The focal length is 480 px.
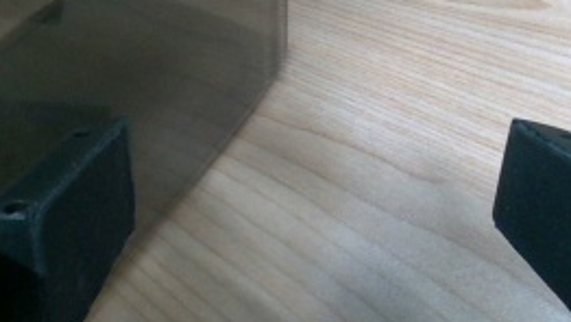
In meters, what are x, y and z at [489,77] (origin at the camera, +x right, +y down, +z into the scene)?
(0.071, -0.029, 0.165)

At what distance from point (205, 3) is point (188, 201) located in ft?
0.203

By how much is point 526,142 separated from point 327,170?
68mm

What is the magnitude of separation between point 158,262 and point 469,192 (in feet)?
0.306

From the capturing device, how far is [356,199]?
144 mm

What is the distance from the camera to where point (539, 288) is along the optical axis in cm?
12.6

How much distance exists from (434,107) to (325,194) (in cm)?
4.9

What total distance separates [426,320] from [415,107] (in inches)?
2.74

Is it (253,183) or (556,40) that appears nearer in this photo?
(253,183)

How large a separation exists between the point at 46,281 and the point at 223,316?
7.1 cm

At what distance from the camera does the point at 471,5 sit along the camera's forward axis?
0.186 meters

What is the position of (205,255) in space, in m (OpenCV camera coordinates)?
(-0.023, 0.027, 0.139)

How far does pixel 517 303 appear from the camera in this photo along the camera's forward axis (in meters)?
0.124

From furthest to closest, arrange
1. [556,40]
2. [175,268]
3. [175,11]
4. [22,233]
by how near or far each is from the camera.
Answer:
1. [556,40]
2. [175,268]
3. [175,11]
4. [22,233]

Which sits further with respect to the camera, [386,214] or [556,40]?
[556,40]

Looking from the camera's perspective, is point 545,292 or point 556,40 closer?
point 545,292

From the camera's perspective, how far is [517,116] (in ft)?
0.509

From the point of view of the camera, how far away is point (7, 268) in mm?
63

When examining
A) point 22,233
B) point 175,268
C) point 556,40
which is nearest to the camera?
point 22,233

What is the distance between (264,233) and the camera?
0.141m

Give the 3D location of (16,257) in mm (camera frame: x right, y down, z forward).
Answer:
(-36, 13, 62)

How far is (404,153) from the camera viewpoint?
0.497ft

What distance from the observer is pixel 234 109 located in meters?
0.156
